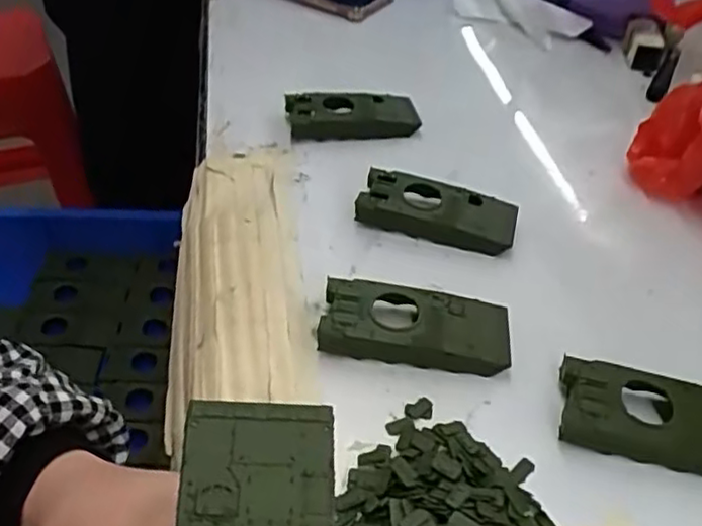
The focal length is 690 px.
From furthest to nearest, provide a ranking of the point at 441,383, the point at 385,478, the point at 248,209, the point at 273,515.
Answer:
1. the point at 248,209
2. the point at 441,383
3. the point at 385,478
4. the point at 273,515

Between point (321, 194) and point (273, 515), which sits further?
point (321, 194)

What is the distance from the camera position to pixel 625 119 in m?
0.73

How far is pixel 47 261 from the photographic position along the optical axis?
2.596ft

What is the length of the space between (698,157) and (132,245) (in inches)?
23.50

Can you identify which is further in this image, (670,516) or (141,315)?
(141,315)

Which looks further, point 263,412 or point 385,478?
point 385,478

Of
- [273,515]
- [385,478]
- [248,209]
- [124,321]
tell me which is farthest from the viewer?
[124,321]

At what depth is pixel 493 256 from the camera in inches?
17.68

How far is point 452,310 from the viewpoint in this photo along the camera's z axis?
39.0 centimetres

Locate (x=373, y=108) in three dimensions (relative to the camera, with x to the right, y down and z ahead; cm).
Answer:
(1.8, -12.5, 55.8)

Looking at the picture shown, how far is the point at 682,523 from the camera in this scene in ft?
1.04

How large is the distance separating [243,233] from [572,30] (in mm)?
432

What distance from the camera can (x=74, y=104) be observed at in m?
1.13

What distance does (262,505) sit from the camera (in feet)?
0.66

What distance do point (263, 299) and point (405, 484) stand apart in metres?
0.14

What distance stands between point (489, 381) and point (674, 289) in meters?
0.19

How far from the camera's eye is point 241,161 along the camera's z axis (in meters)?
0.52

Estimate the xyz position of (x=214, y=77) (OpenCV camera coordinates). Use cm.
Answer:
(-12.0, -16.3, 60.5)

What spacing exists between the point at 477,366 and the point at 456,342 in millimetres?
17

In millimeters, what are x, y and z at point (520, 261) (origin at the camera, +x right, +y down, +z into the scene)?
(112, -1, 452)

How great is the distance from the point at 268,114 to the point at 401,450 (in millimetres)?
336

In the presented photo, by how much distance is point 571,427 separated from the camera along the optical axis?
1.109ft
